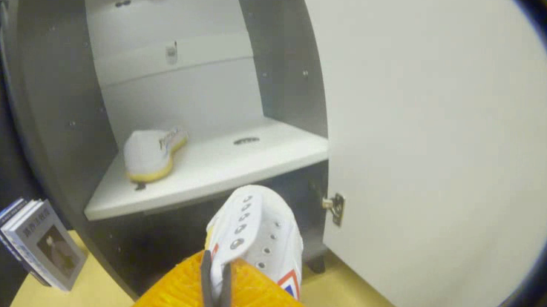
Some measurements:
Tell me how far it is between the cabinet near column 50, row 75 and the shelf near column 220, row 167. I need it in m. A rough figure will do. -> Looks like 0.26 m.
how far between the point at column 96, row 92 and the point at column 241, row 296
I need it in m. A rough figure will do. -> The distance is about 0.46 m.
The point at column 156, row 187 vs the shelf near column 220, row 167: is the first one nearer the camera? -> Yes
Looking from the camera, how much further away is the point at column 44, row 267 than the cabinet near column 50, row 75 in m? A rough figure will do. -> Roughly 0.12 m farther from the camera.
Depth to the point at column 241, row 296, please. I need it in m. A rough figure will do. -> Roughly 0.09 m from the viewpoint.
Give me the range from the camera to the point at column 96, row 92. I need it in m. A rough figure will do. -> It's 0.35 m away.
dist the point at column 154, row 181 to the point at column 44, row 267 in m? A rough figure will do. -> Estimated: 0.44 m.
